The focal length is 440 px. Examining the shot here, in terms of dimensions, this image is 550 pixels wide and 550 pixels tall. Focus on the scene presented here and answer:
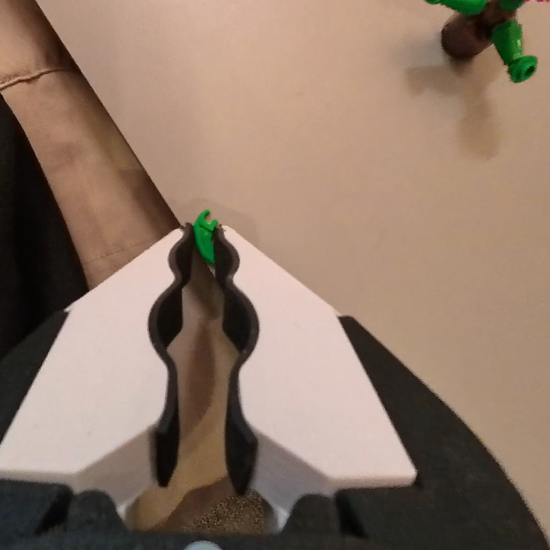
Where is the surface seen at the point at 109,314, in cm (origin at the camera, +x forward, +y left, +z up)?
(9.0, 3.6, -0.9)

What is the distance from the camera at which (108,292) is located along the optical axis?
0.315 feet

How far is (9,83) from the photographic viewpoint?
14.8cm

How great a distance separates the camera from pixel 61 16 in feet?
0.461

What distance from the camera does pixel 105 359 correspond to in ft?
0.259

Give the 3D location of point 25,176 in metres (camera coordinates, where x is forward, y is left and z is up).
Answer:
(0.145, 0.092, 0.036)

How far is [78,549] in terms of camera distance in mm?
49

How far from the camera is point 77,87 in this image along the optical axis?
0.152 meters

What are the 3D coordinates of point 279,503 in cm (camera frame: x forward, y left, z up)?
(7.5, 0.0, -3.8)

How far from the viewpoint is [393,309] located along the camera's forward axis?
165 mm

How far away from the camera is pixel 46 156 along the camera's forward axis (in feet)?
0.499

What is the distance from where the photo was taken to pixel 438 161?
0.531ft
